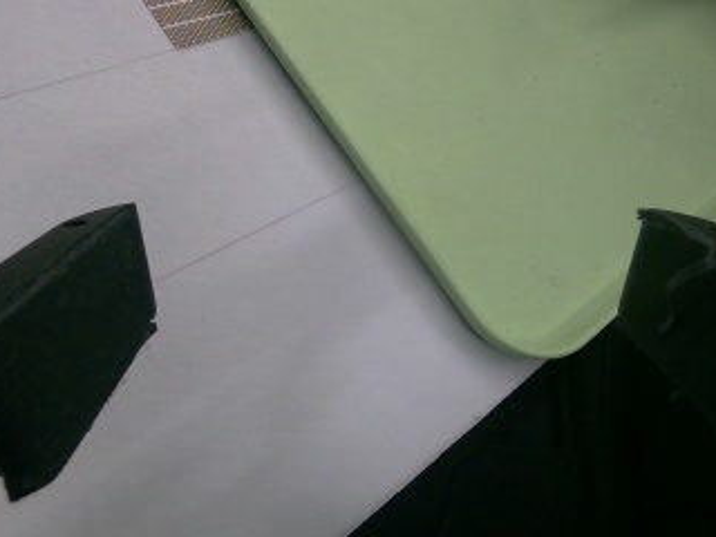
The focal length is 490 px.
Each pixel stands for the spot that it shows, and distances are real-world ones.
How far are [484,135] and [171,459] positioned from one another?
193mm

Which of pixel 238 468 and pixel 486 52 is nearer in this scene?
pixel 238 468

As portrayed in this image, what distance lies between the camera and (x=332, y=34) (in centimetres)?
23.4

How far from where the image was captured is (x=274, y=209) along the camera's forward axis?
0.193 metres

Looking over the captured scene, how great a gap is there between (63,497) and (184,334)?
5.7 centimetres

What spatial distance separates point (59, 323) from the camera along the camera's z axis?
64 mm

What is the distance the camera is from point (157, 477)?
14.5 cm

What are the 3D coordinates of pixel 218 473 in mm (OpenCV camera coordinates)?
(-44, 64, 150)

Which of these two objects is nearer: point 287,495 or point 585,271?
point 287,495

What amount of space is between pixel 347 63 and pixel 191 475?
18.7cm

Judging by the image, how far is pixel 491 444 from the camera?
0.182 meters

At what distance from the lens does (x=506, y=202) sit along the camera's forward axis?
0.224 meters

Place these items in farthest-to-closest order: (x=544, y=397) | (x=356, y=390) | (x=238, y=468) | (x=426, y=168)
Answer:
(x=426, y=168)
(x=544, y=397)
(x=356, y=390)
(x=238, y=468)

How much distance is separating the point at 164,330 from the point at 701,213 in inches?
10.62

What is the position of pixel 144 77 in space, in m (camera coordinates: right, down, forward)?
(-0.089, -0.080, 0.199)

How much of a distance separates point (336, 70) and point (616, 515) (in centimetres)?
22.2

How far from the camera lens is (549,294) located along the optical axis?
0.211 metres

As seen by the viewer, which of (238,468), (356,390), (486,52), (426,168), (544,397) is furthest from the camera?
(486,52)

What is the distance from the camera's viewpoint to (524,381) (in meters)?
0.195

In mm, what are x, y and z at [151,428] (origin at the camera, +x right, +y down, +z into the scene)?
(-64, 50, 149)

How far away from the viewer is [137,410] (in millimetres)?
150

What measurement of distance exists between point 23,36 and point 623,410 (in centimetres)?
28.9

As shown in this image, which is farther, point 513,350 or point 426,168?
point 426,168
